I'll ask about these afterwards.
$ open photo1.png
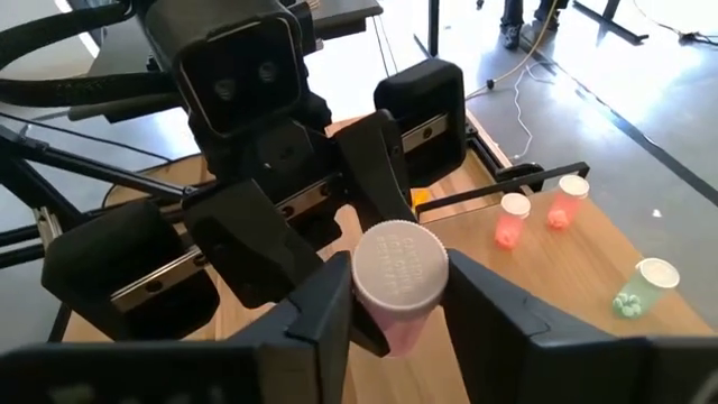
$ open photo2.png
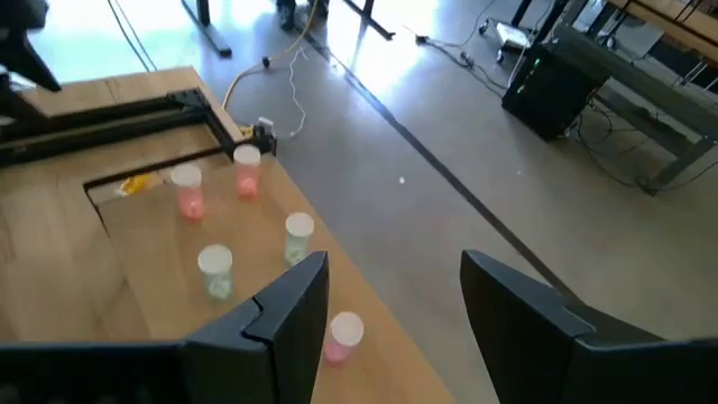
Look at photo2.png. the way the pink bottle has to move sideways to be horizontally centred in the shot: right.
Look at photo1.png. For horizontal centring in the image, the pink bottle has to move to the left.
